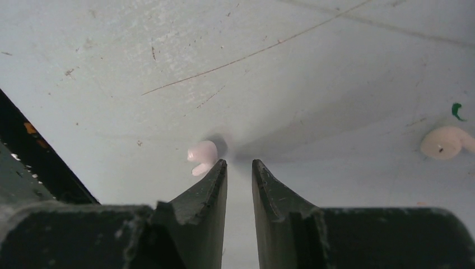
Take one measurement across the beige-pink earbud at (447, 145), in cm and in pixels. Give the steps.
Real size ≈ 1.7 cm
Endpoints: (447, 126), (447, 159)
Apparent size = 159 − 126 = 33 px
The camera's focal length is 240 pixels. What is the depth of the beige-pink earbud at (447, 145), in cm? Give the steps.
Distance from the camera = focal length × real size ÷ apparent size = 240 × 1.7 ÷ 33 = 12.4 cm
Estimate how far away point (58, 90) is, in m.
0.152
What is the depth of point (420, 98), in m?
0.120
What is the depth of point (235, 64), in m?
0.126
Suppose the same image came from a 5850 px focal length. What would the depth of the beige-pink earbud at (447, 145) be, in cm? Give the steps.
Distance from the camera = focal length × real size ÷ apparent size = 5850 × 1.7 ÷ 33 = 301.4 cm
